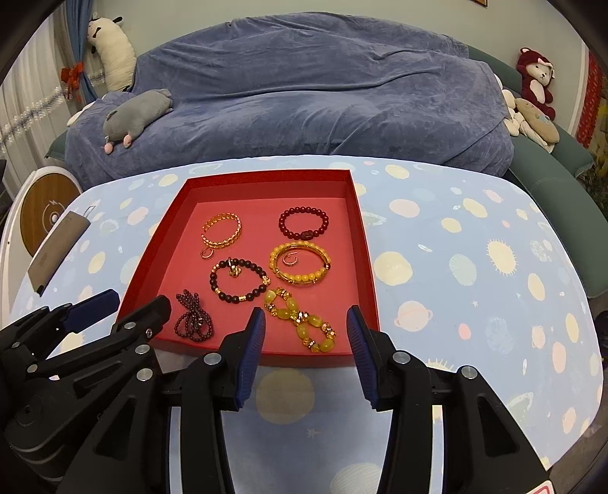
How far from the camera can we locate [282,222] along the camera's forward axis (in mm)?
304

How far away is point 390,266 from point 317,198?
5.81 inches

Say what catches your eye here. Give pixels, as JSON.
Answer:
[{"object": "amber bracelet", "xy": [304, 323]}]

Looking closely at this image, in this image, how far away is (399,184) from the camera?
36.7 centimetres

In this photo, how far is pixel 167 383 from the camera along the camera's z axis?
66 mm

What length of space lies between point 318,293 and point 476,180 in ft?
1.43

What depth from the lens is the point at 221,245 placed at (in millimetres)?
283

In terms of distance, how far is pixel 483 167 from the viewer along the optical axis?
2.519 feet

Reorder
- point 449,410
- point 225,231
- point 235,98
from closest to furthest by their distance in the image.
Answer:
point 449,410 < point 225,231 < point 235,98

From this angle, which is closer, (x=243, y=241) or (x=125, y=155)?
(x=243, y=241)

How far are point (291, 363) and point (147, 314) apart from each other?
11.8cm

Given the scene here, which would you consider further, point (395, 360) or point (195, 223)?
point (195, 223)

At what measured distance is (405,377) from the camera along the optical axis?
0.07 meters

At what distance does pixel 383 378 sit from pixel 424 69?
136.9 cm

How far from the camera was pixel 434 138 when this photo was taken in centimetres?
73.4

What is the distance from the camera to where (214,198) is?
1.121 ft

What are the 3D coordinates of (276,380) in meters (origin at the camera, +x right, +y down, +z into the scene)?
(-0.026, 0.113, 0.191)

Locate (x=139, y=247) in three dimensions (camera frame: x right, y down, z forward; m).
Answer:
(-0.255, -0.013, 0.298)
